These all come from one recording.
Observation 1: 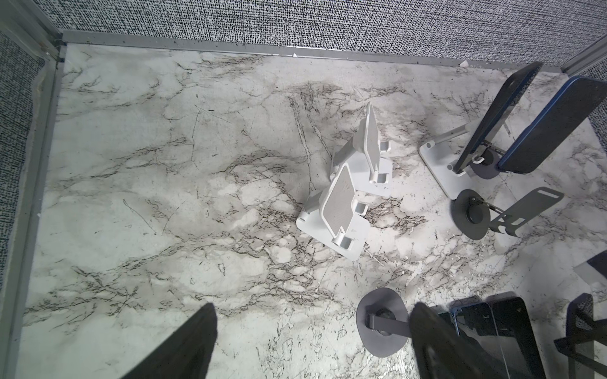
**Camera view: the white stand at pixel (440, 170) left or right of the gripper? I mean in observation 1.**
right

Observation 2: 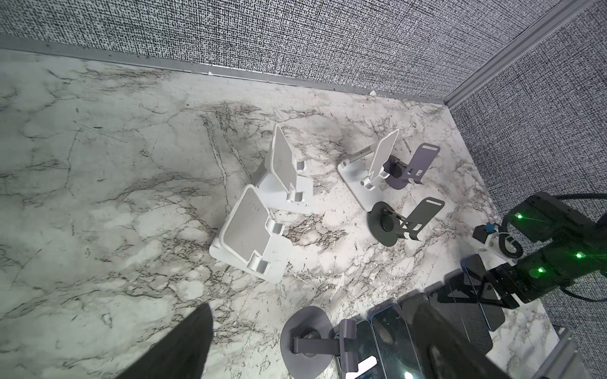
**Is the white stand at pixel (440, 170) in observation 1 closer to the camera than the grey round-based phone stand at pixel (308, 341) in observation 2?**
No

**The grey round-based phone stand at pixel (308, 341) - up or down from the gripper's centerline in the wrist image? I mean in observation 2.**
down

